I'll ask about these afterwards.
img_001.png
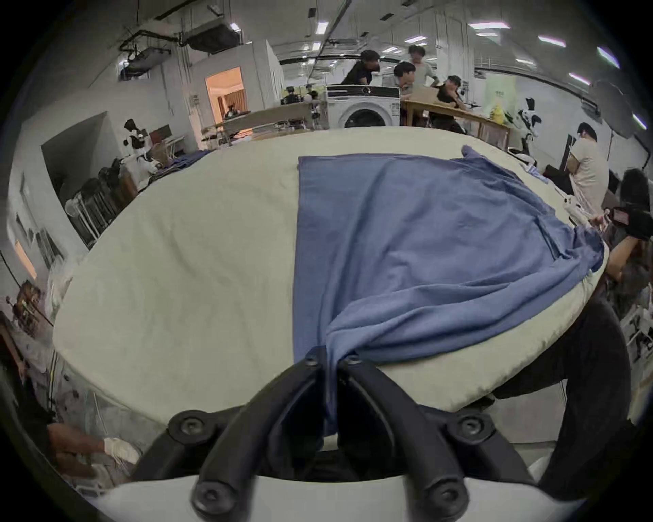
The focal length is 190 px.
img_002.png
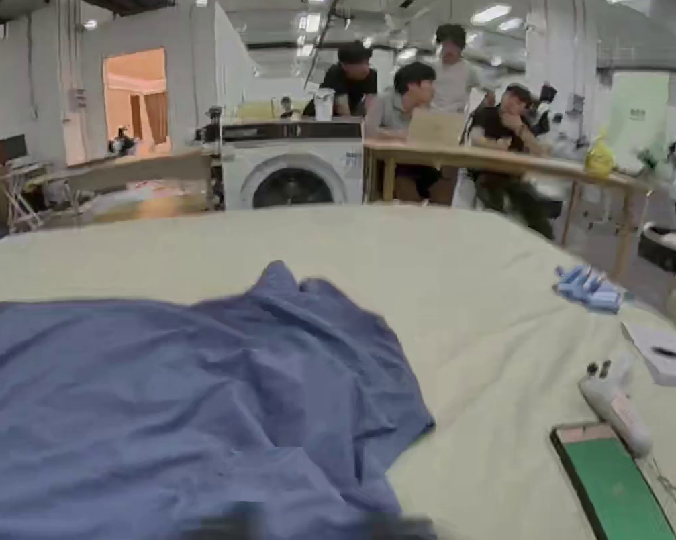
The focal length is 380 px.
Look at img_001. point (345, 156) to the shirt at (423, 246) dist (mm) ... 311
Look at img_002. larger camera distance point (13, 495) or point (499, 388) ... point (499, 388)
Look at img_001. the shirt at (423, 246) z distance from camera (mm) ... 210
